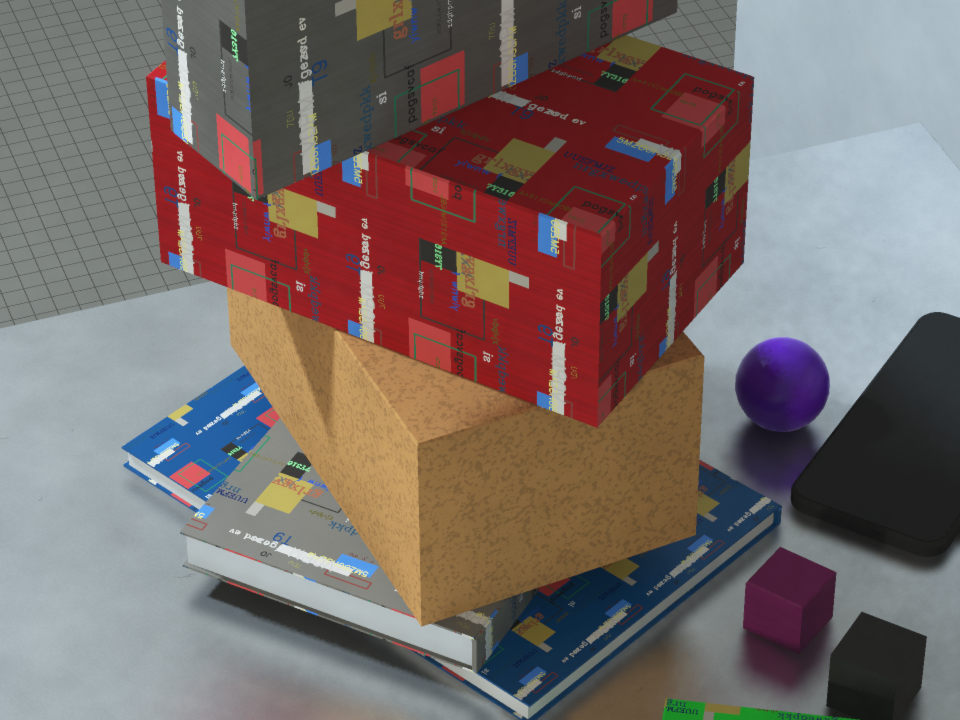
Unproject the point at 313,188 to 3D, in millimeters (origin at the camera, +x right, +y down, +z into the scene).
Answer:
(-61, -63, 1235)

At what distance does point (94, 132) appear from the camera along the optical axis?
2.950 metres

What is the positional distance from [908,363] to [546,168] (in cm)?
29.1

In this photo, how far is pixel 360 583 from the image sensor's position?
1.297 meters

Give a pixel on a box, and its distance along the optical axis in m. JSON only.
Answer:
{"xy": [499, 225], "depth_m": 1.194}

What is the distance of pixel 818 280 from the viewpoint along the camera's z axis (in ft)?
4.898

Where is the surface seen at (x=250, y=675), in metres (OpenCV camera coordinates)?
(-0.089, 0.123, 1.300)

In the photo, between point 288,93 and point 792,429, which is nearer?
point 288,93

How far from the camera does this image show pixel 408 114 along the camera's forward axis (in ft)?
3.980

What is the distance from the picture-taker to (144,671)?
130.2 centimetres

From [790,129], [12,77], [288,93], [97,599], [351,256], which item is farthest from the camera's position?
[12,77]

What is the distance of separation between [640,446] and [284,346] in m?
0.159

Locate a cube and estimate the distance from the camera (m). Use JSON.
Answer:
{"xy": [876, 669], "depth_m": 1.262}

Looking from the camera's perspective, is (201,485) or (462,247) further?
(201,485)

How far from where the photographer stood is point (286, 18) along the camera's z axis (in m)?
1.150

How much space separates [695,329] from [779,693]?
0.742 feet

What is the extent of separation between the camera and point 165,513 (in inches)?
54.09

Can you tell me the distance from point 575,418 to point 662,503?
85 millimetres

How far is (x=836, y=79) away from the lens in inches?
80.88
